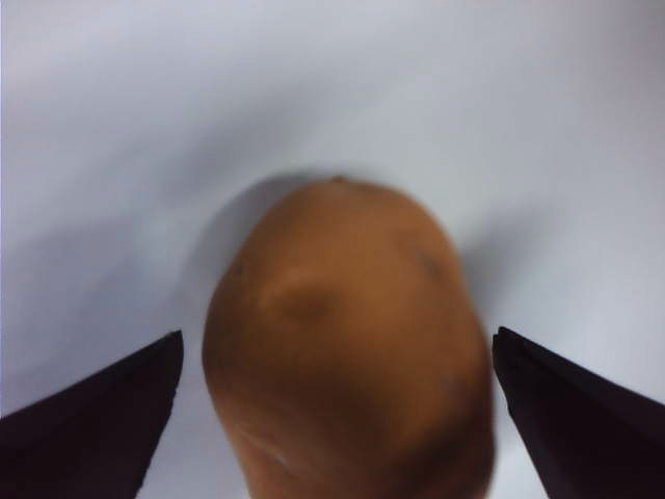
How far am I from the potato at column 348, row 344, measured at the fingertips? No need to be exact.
0.02 m
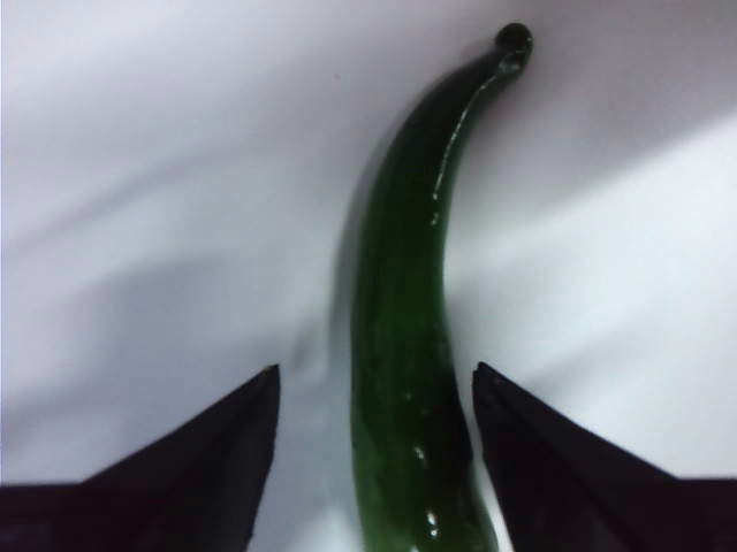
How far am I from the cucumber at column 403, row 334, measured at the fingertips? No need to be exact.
0.02 m
